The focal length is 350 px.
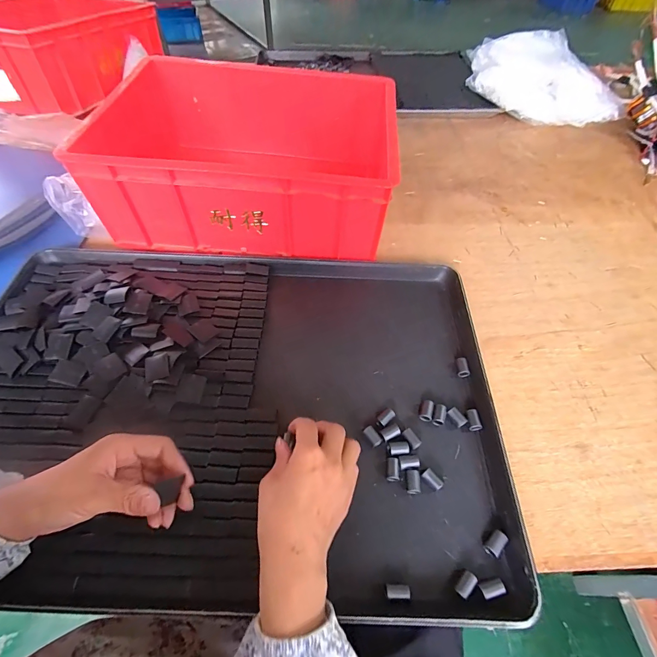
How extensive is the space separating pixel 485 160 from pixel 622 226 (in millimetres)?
277

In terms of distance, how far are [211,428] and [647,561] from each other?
1.422 feet

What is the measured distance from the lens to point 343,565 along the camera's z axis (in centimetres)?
30.9

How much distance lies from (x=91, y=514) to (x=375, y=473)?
24.9 cm

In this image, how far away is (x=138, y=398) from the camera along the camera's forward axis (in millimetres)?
377

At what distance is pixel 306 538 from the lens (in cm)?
25.8

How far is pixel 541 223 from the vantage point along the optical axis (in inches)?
23.96

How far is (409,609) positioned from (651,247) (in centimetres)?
65.7

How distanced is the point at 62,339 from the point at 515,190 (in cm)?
76.1

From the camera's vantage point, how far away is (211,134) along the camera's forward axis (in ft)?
2.12

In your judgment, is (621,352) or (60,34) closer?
(621,352)

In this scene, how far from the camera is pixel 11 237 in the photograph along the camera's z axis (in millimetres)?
500

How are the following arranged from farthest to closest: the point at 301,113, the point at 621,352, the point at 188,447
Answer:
the point at 301,113, the point at 621,352, the point at 188,447

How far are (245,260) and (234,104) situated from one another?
30.9 cm

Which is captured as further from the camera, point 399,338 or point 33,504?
point 399,338

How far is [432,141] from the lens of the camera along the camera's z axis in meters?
0.77

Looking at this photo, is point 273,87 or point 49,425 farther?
point 273,87

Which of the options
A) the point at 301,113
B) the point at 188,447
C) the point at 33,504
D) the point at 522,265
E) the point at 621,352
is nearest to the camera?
the point at 33,504

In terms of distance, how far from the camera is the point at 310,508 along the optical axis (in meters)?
0.27

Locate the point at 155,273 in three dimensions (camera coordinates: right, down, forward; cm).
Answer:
(-24.2, -7.7, 48.9)

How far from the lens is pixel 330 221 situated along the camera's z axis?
464 millimetres

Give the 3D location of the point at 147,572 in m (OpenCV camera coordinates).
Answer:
(-0.155, 0.209, 0.301)

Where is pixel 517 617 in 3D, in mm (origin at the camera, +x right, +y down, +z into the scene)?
(150, 230, 279)
